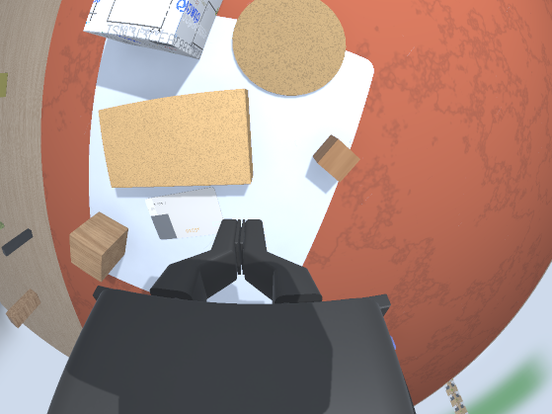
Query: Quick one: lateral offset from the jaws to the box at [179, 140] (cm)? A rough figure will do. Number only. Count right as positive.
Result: -6
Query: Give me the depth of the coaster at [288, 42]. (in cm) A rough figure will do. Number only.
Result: 19
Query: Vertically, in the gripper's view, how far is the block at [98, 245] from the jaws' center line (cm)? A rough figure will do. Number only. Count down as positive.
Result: +8
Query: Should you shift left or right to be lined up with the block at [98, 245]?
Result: left
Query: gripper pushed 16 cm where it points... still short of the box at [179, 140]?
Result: no
